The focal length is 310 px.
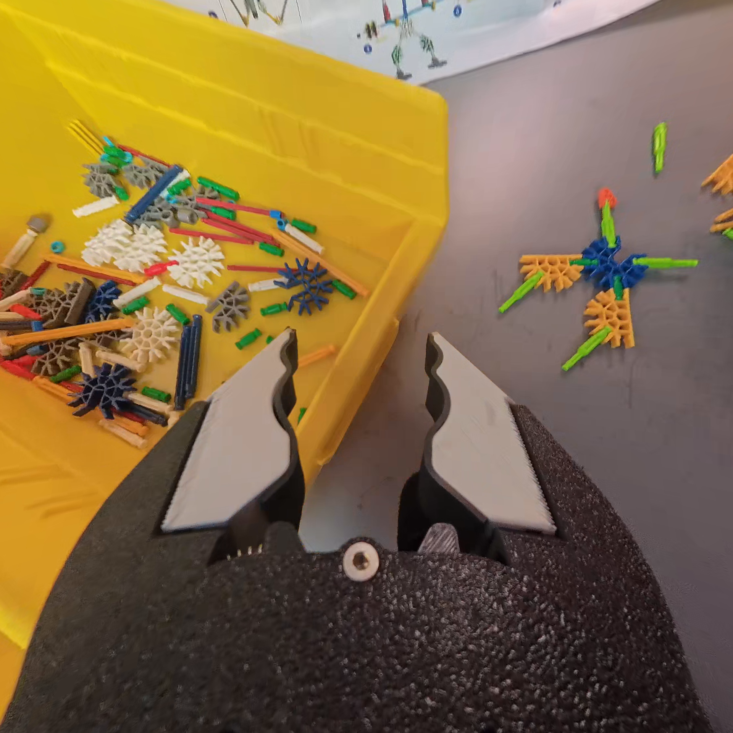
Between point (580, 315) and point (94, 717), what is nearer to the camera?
point (94, 717)

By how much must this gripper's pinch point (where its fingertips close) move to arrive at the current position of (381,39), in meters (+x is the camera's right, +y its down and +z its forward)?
(0.013, -0.252, 0.098)

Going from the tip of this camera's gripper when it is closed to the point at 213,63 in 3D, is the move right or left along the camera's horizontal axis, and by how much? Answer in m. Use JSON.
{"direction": "left", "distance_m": 0.073}

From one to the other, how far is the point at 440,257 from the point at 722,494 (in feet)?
0.69

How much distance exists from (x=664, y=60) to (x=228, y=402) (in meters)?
0.39

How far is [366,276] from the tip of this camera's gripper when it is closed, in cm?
7.3

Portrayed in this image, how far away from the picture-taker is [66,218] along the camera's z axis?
0.768ft

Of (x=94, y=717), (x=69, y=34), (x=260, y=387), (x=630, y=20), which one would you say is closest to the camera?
(x=94, y=717)

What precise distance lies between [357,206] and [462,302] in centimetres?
8.9

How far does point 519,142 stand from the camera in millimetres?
229

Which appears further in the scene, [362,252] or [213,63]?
[362,252]

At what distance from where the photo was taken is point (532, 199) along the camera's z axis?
218mm

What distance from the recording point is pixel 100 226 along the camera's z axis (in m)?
0.23

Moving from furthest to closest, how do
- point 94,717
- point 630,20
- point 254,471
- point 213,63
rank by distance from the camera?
point 630,20 → point 213,63 → point 254,471 → point 94,717

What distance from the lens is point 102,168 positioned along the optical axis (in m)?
0.23

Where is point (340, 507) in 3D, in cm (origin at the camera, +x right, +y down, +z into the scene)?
(-1.5, 8.3, 18.1)

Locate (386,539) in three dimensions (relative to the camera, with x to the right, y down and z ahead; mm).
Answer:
(11, 99, 175)

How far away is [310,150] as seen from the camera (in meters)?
0.16

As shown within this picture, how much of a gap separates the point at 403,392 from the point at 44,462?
0.591ft

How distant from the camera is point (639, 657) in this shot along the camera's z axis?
4.5 cm

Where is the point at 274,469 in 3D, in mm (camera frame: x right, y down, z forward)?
(-22, 24, 72)

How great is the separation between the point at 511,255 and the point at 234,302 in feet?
0.62

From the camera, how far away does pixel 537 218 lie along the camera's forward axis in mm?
214

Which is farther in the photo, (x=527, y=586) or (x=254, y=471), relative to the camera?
(x=254, y=471)

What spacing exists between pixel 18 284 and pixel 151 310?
0.342 ft

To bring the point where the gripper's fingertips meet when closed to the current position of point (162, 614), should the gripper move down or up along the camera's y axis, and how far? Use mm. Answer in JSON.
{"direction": "down", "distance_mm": 51}

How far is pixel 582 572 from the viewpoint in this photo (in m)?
0.05
